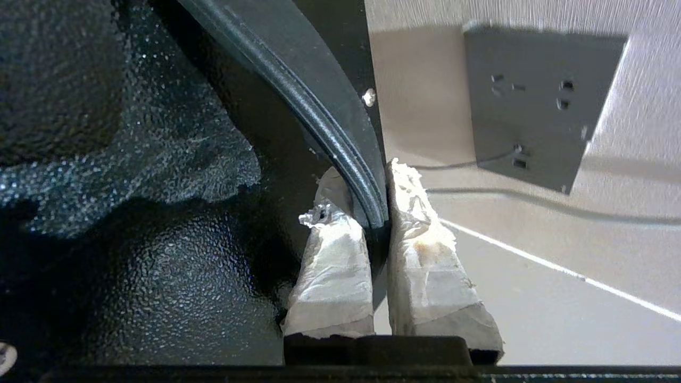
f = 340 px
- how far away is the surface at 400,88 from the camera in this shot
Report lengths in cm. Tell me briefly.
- Its depth is about 31.2 centimetres.
